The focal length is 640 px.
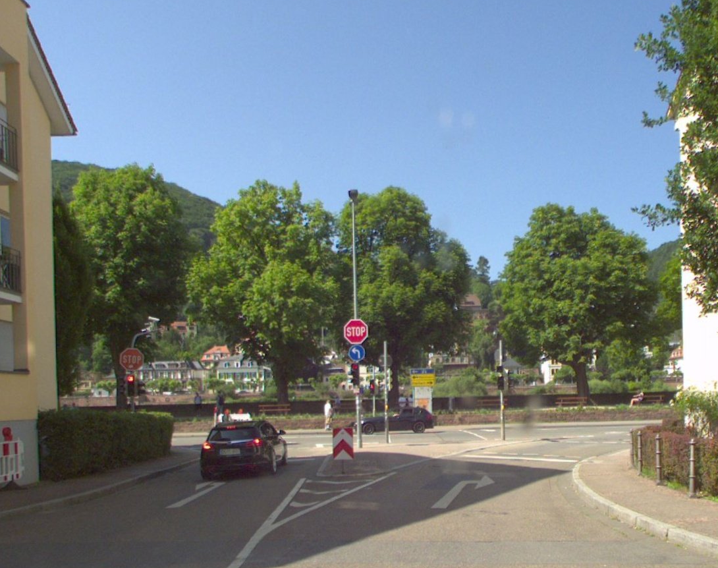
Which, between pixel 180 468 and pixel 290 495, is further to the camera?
pixel 180 468

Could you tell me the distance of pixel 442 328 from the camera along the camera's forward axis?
4197 cm

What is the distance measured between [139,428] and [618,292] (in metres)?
34.0

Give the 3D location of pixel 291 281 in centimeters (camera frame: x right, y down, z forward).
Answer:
(-410, -1, 4075)

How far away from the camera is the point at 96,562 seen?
22.0 ft

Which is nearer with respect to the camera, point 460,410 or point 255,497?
point 255,497

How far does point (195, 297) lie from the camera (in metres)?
41.1

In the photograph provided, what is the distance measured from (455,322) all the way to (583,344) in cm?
893

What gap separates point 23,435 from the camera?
14892mm

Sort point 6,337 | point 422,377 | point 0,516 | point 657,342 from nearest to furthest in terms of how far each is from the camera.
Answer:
point 0,516
point 6,337
point 422,377
point 657,342

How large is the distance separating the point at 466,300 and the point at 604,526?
35.8 metres

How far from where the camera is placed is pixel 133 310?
4159 centimetres

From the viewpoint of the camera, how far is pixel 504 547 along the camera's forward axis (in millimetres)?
6736

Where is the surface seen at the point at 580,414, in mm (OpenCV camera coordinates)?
(13979, 7956, 38615)

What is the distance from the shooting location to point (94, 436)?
53.6ft

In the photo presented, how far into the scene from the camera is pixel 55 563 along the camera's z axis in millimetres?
6788

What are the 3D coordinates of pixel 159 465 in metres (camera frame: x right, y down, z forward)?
(-5.96, 5.36, 18.94)

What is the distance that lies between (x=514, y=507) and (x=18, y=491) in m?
10.2

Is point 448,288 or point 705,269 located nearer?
point 705,269

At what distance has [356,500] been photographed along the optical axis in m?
10.8

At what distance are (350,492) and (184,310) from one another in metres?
32.9

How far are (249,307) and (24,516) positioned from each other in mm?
29703

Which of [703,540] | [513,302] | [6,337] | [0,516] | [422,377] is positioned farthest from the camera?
[513,302]
